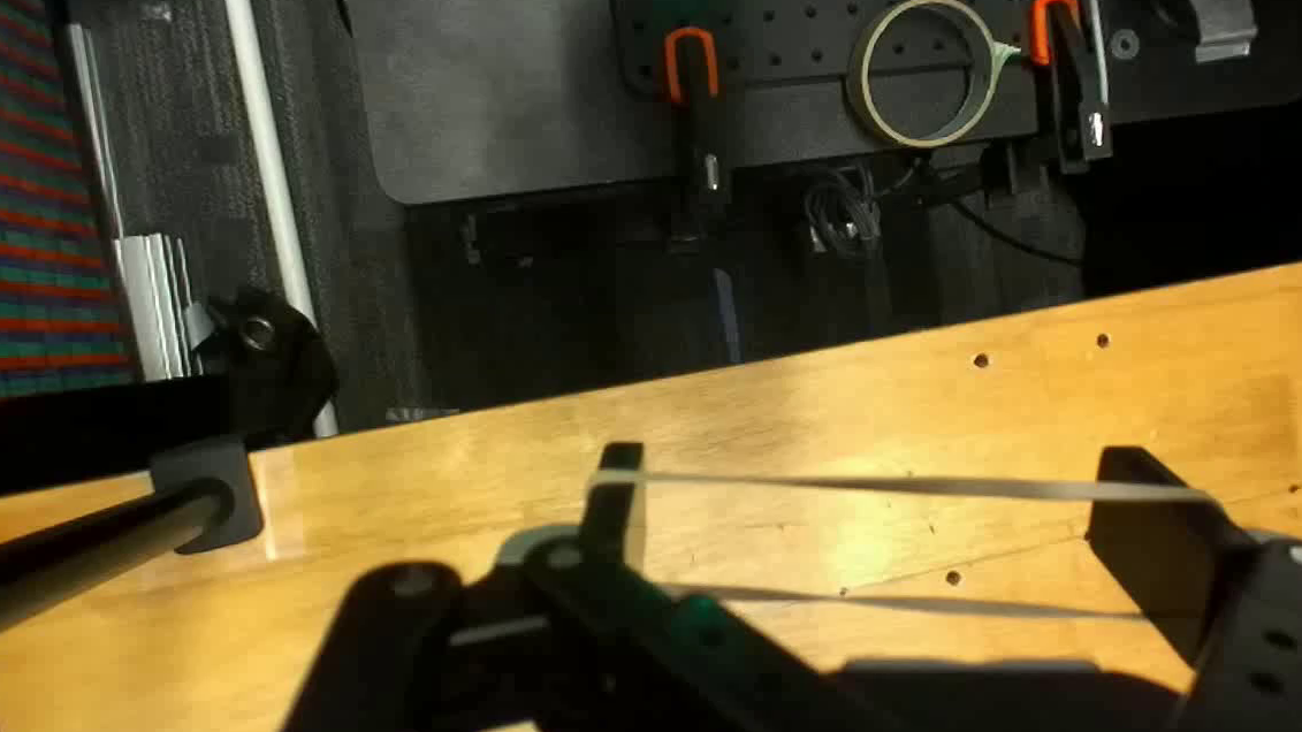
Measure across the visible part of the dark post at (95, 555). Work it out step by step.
Actual span ≈ 2.8 cm
Edge pixels: (78, 518), (108, 580)
Apparent span = √((108 - 78)² + (580 - 518)²) = 69 px
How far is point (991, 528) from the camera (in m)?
0.525
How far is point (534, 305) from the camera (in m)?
1.354
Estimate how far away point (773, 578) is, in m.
0.506
